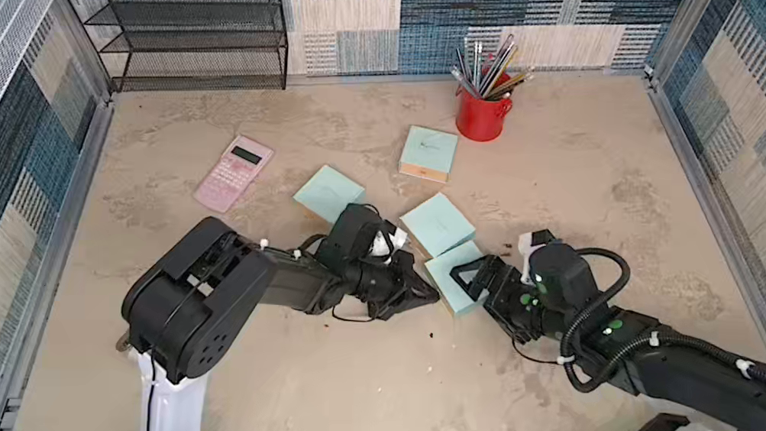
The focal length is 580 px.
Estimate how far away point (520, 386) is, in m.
0.841
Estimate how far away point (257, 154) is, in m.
1.083
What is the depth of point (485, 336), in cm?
84.8
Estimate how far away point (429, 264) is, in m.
0.923
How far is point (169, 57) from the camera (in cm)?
122.0
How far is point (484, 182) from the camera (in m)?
1.067
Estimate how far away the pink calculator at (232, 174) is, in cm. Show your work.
Actual span ≈ 15.8 cm
Endpoints: (207, 207), (258, 140)
Span in the image = √((258 - 207)² + (207 - 140)²) = 84 px
Distance = focal length · actual span / span in the image = 580 · 15.8 / 84 = 109.1 cm
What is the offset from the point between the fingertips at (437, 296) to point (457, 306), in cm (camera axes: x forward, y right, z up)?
-3.1, 2.6, -0.5
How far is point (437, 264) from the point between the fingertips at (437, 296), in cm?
5.1
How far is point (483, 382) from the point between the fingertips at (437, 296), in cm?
13.8
